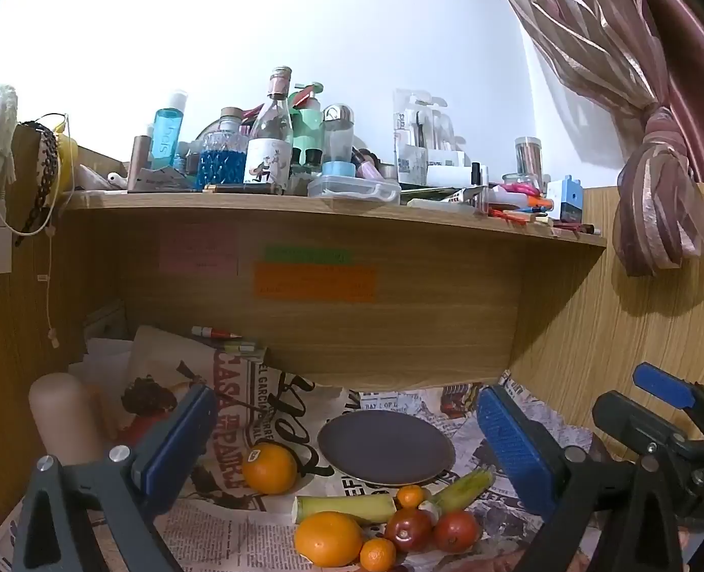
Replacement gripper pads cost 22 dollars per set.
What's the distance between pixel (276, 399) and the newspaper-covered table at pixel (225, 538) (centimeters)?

Around 23 centimetres

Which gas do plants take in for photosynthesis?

Carbon dioxide

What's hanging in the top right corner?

It's a shiny striped curtain, gathered and tied.

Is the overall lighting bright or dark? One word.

Bright

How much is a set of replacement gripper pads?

A set costs 22 dollars.

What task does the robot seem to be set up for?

It looks set up to pick up the fruit and vegetables, probably to put them on the plate.

